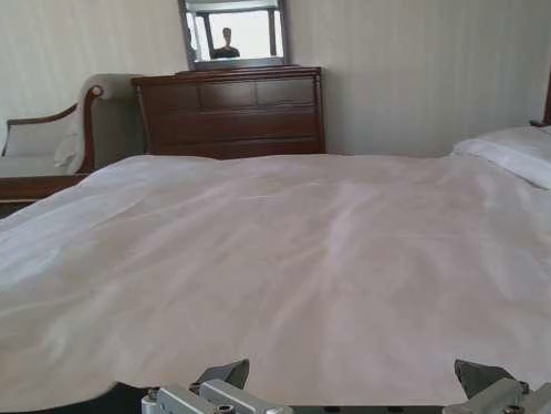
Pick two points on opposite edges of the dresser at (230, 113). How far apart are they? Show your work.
True span ~ 108.7 cm
Endpoints: (143, 119), (321, 108)
Apparent span = sqrt((321 - 143)**2 + (119 - 108)**2) = 178 px
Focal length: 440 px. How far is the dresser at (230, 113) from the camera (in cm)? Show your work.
Distance from the camera = focal length * true span / apparent span = 440 * 108.7 / 178 = 268.7 cm
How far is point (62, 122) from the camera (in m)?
2.981
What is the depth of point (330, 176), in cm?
98.6
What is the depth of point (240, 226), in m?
0.686
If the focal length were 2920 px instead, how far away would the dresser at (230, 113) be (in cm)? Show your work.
Distance from the camera = focal length * true span / apparent span = 2920 * 108.7 / 178 = 1783.2 cm
